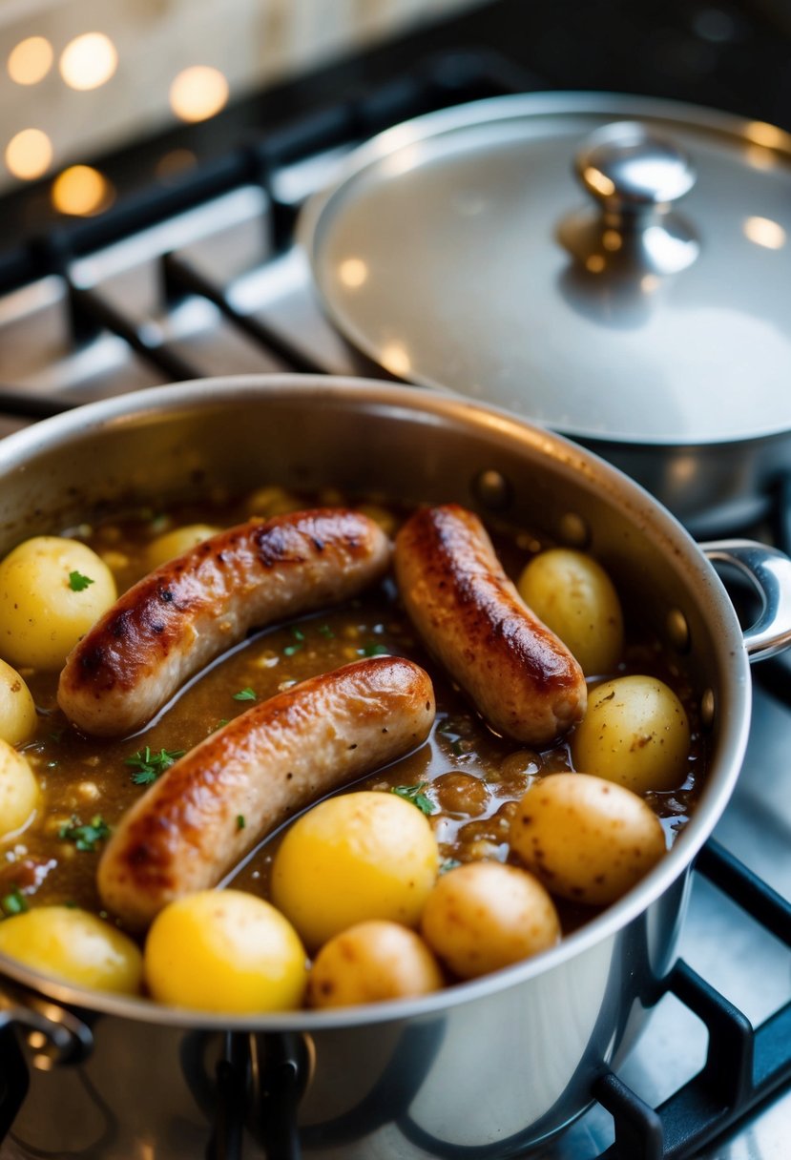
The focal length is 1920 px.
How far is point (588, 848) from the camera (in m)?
0.58
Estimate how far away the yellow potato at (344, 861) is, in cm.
57.3
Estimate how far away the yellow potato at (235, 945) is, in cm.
54.2
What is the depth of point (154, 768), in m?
0.63
